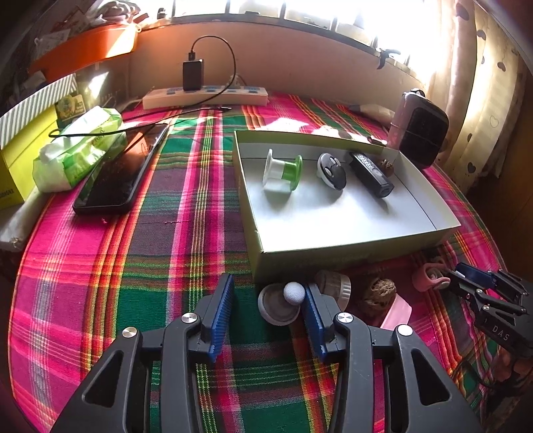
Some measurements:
Prompt: In a re-render with exponential distance fog, which would show stronger contrast, the power strip or the white ball?
Response: The white ball.

Prompt: Measuring in pixels up from the bottom edge of the photo, is the white ball at a greater height than the power strip?
Response: No.

